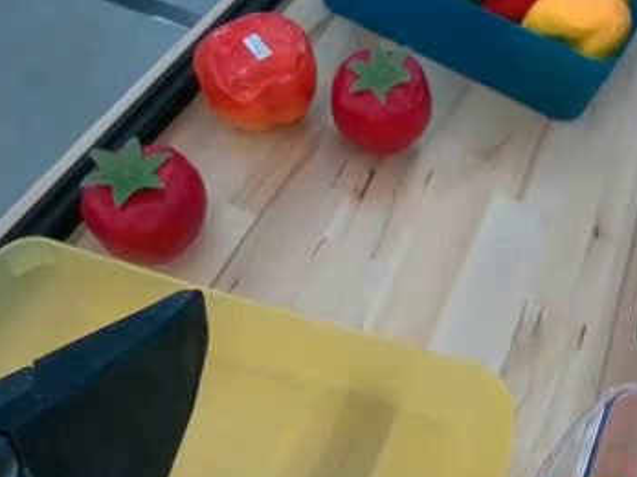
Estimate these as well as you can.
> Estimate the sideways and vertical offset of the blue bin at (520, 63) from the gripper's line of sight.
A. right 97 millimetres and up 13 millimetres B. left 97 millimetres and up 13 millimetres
A. right 97 millimetres and up 13 millimetres
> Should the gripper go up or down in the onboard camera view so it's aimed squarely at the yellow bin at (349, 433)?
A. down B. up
A. down
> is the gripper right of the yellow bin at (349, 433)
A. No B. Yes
B. Yes
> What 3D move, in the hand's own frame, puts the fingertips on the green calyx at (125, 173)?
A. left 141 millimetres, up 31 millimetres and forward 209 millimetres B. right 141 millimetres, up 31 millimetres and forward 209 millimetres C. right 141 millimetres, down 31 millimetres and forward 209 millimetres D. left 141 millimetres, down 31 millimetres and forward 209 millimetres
D. left 141 millimetres, down 31 millimetres and forward 209 millimetres
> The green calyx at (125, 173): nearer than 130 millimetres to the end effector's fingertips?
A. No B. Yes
A. No
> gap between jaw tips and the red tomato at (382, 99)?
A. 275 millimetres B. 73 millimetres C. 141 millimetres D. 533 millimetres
A. 275 millimetres
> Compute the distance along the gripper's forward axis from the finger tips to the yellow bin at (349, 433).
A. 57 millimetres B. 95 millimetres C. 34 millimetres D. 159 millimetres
D. 159 millimetres
